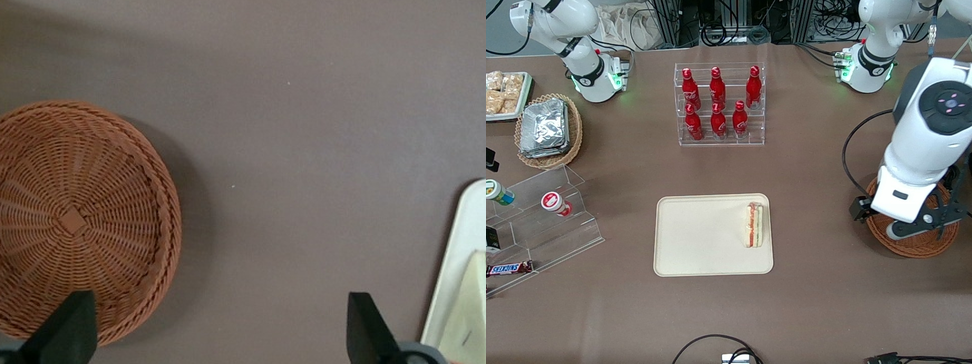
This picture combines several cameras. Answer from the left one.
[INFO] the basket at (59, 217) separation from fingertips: 44.3 centimetres
